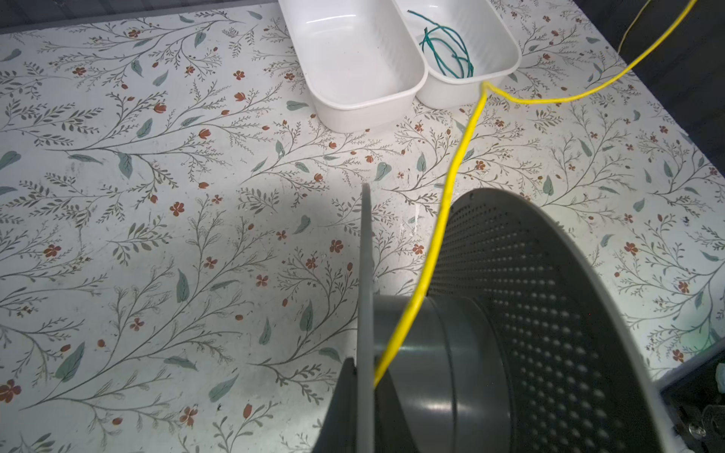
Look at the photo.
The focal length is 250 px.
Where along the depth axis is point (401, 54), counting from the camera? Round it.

38 centimeters.

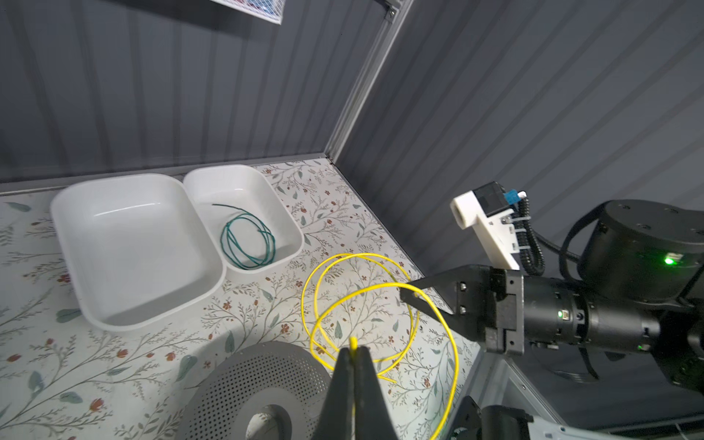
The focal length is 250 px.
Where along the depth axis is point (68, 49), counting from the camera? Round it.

35 centimeters.

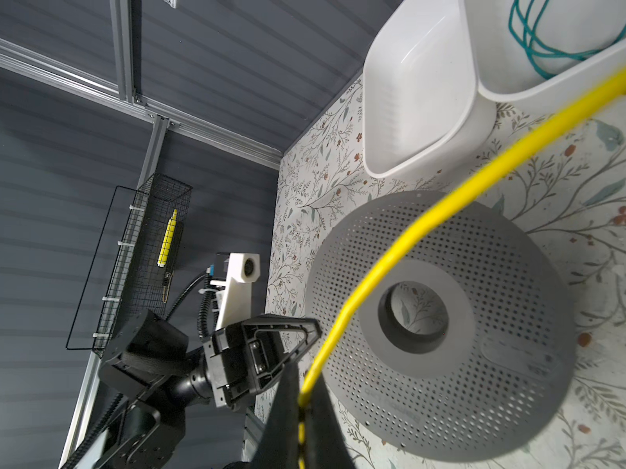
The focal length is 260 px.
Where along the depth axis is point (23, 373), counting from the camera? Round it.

51 centimeters.

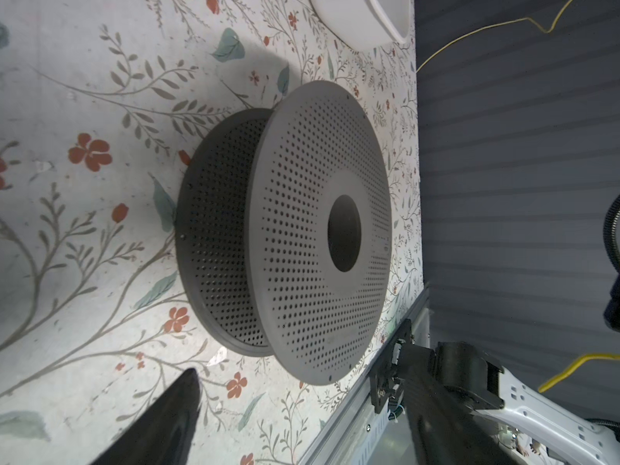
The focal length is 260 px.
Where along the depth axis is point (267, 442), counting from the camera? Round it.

22 centimeters.

